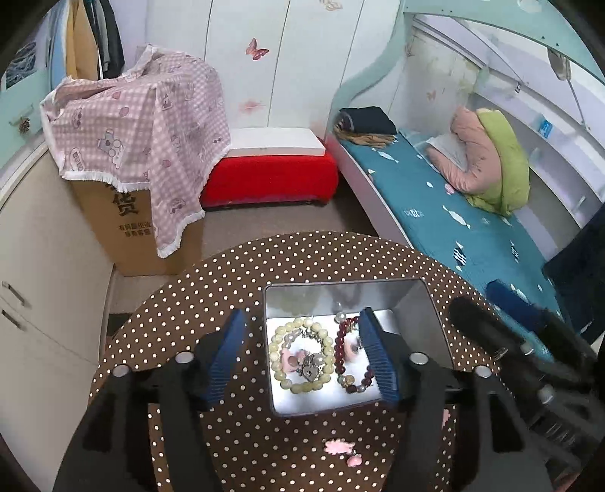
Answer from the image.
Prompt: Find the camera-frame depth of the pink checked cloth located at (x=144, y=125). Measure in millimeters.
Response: 447

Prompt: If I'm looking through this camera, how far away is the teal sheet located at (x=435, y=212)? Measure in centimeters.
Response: 91.8

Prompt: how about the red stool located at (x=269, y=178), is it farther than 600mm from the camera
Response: Yes.

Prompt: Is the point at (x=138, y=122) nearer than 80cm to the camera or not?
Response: Yes.

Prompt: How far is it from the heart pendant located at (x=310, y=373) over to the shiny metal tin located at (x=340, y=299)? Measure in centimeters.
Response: 7.3

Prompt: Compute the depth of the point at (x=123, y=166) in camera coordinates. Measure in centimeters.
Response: 48.3

